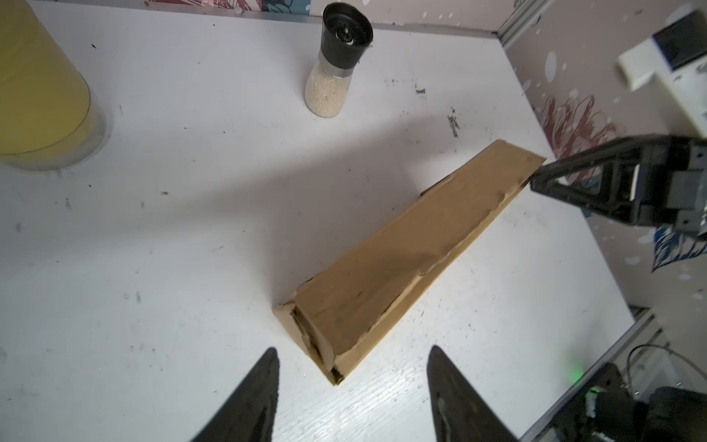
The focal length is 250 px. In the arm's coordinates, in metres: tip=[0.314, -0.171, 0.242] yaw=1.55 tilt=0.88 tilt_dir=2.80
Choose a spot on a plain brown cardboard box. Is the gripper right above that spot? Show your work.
Plain brown cardboard box: at (342, 310)
Going straight down, the gripper lands at: (314, 344)
Gap right in the picture ≈ 0.015 m
Gap up in the picture ≈ 0.017 m
Picture right, in the arm's axes = (cos(yaw), sin(yaw)) = (cos(1.55), sin(1.55)) = (0.021, 1.000)
Picture up, in the arm's axes = (-sin(yaw), cos(yaw)) = (-1.000, 0.021)
Move = gap right × picture right + gap up × picture up = 0.015 × (0.021, 1.000) + 0.017 × (-1.000, 0.021) = (-0.017, 0.015) m
Goal = tip + move = (0.314, -0.171) + (-0.017, 0.015) = (0.297, -0.156) m
Distance to move = √((-0.017)² + 0.015²) = 0.023 m
Lined up (within 0.02 m)? 0.023 ≥ 0.02, so no
